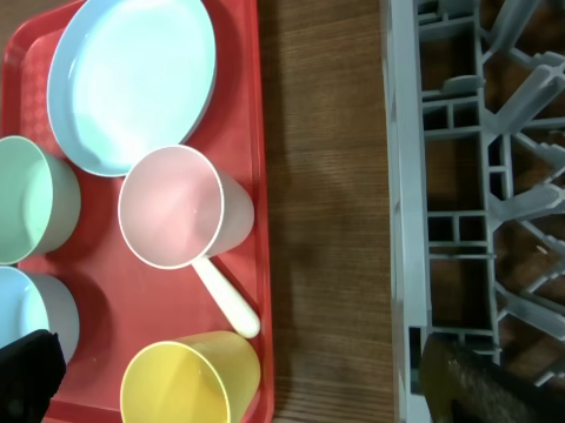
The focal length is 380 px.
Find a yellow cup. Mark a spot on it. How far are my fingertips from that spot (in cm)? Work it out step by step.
Where the fingertips would meet: pixel (236, 350), depth ≈ 9.5 cm
Yellow cup: pixel (190, 382), depth ≈ 29.0 cm
Forward = object depth - fingertip depth = 29.0 - 9.5 = 19.5 cm
Right of the fingertips ≈ -3.6 cm
Down from the fingertips ≈ 9.7 cm
Distance = sqrt(forward^2 + right^2 + down^2) = sqrt(19.5^2 + (-3.6)^2 + 9.7^2) = 22.1 cm
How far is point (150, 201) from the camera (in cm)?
26.8
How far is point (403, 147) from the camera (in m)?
0.171
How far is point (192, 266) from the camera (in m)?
0.311
